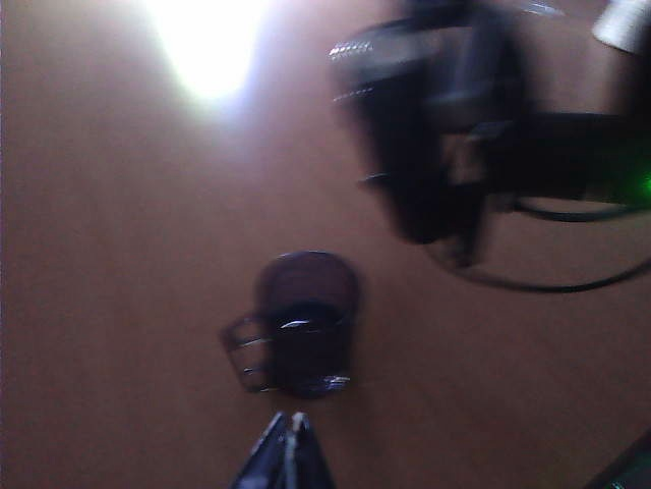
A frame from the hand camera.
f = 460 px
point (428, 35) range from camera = 28 cm
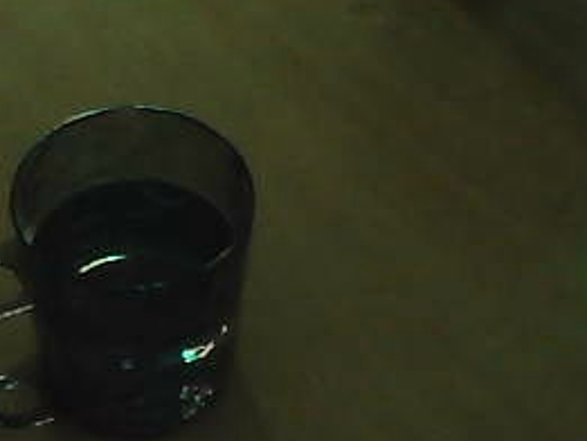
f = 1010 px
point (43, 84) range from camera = 47 cm
